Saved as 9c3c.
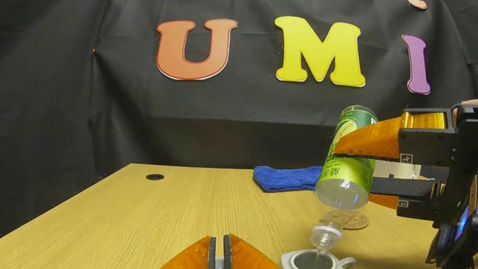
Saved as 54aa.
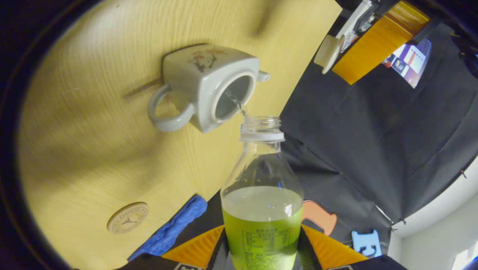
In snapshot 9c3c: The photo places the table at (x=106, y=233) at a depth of 27.0 cm.
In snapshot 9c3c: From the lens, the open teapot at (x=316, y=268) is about 16.8 cm away.
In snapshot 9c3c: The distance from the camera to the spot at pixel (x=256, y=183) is 60.7 cm.
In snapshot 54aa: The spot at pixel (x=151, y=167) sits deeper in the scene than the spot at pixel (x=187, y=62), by 11.4 cm.
